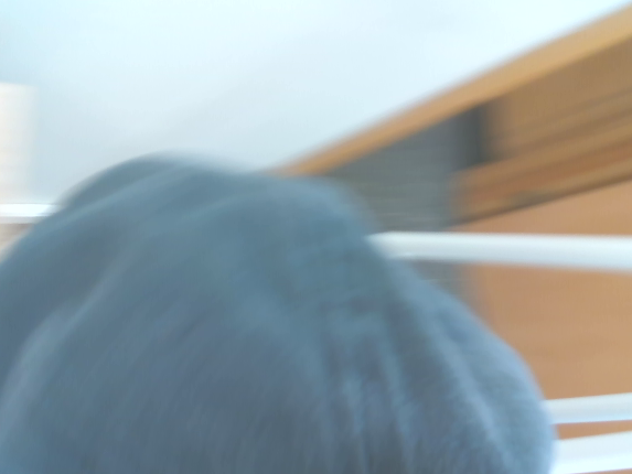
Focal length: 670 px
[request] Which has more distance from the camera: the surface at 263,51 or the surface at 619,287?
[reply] the surface at 619,287
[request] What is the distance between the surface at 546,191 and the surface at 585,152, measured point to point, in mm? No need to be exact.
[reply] 100 mm
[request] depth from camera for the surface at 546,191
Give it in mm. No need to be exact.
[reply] 1295 mm
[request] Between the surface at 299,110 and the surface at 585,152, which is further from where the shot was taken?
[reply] the surface at 585,152
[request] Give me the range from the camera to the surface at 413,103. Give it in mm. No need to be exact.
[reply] 671 mm
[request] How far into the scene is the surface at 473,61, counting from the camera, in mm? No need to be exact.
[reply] 613 mm
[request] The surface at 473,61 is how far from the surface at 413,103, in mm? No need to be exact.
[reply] 79 mm
